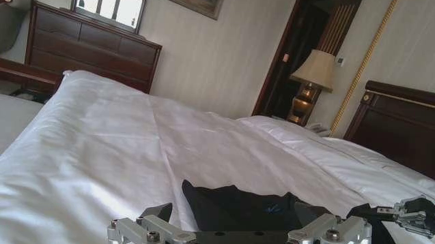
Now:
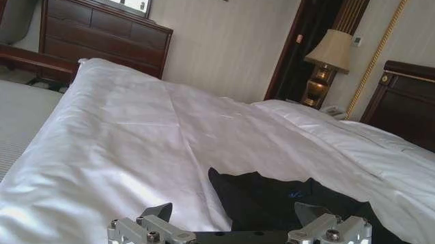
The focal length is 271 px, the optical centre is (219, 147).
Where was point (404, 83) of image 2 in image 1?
[384, 102]
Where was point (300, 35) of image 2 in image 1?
[287, 55]
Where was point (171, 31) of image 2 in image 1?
[160, 46]
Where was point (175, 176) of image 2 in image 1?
[149, 188]
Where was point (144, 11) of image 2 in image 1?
[134, 27]
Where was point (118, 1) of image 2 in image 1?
[109, 17]
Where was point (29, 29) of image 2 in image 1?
[16, 41]
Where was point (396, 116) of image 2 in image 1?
[377, 134]
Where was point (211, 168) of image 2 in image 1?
[185, 181]
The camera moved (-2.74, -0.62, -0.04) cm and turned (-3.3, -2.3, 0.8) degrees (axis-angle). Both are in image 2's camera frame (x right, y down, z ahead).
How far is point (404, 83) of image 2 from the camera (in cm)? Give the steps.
Match in image 1: (384, 102)
Lens distortion: small
Corrected for the turn = (384, 102) rotated by (3.3, 2.3, -0.8) degrees = (401, 82)
Disparity in x = 401 - 404 = -3 px, too small to triangulate
Depth by eye ≈ 201.7 cm
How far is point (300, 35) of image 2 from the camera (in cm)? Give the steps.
Match in image 1: (287, 55)
Lens distortion: small
Corrected for the turn = (287, 55) rotated by (3.3, 2.3, -0.8) degrees = (299, 35)
Disparity in x = 299 - 300 = -1 px, too small to triangulate
Depth by eye ≈ 350.1 cm
